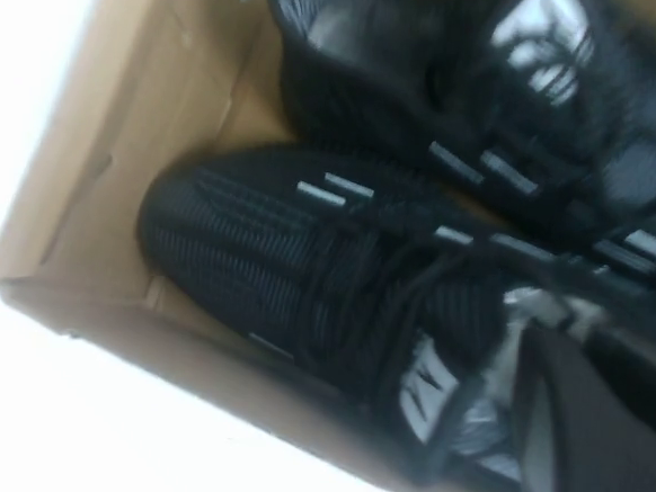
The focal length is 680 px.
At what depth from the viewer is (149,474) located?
0.359 metres

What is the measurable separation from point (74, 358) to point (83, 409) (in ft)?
0.094

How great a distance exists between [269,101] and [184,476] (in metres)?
0.202

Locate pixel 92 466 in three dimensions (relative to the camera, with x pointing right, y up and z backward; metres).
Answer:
(-0.127, -0.120, -0.367)

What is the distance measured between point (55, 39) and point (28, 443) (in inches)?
9.36

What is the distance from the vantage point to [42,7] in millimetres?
416

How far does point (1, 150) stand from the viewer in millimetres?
406

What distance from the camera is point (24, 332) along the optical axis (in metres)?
0.387

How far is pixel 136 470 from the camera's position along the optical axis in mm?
361

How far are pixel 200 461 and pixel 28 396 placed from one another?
0.107 metres

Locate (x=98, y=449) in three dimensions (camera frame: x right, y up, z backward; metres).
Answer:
(-0.125, -0.111, -0.368)

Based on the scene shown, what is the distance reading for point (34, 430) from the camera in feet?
1.233

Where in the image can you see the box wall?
(85, 195)

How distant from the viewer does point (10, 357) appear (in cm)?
38.5

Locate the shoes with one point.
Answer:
[473,294]

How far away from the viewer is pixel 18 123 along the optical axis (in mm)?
407
